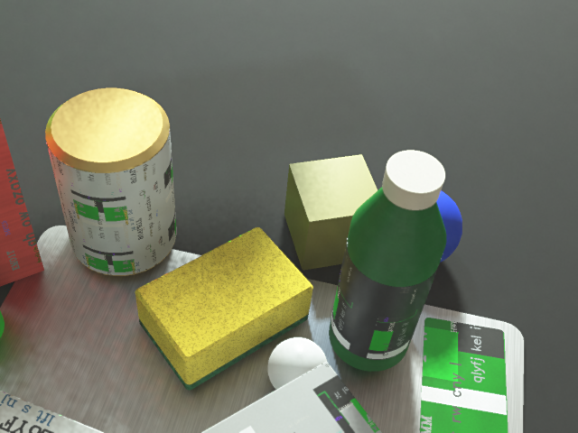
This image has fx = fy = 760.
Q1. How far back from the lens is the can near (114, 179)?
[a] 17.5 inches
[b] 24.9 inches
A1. a

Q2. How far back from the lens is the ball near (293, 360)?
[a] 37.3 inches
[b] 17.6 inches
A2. b

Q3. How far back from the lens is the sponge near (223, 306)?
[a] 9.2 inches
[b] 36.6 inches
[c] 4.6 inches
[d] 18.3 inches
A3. d

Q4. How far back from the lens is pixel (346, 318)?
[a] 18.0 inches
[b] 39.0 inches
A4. a

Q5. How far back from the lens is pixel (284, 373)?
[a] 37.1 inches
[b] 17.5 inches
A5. b

